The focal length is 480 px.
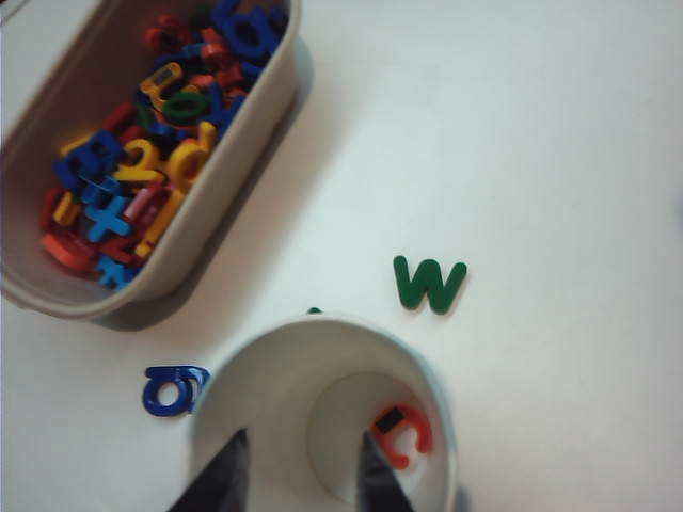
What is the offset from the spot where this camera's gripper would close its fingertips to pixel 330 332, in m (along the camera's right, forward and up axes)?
(0.003, 0.058, 0.014)

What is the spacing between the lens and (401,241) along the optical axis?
22.6 cm

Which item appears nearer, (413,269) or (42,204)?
(413,269)

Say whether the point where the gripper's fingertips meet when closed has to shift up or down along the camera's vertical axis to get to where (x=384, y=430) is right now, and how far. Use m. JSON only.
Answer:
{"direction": "down", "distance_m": 0.031}

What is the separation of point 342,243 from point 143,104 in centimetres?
13.0

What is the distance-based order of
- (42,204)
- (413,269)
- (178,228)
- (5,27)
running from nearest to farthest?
(178,228) < (413,269) < (42,204) < (5,27)

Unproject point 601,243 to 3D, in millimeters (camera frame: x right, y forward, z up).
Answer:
(106, 207, 6)

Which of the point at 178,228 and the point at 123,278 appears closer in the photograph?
the point at 178,228

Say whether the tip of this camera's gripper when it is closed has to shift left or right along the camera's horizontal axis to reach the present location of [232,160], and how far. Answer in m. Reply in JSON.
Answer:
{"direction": "left", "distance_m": 0.043}

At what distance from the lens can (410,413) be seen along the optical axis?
195 mm

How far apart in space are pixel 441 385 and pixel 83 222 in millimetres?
192

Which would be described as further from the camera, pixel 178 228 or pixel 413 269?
pixel 413 269

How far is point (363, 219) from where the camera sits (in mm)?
233

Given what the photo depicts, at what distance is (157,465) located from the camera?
22.2cm

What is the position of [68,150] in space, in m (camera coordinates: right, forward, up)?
(-0.143, 0.247, 0.054)

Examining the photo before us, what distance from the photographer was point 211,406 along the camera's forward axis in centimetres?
14.0

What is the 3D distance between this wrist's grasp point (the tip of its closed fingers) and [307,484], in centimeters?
10.8

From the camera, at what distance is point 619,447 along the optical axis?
0.185 metres

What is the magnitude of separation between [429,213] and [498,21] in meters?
0.108

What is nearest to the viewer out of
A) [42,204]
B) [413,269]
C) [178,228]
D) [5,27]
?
[178,228]

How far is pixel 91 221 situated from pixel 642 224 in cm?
25.7

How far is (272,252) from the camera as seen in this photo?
0.239 meters

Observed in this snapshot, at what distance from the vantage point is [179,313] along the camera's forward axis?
24.1cm

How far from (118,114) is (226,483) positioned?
227mm

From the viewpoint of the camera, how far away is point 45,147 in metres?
0.243

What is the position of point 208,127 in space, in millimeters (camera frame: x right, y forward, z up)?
(-64, 220, 59)

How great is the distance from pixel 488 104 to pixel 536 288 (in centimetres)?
9.3
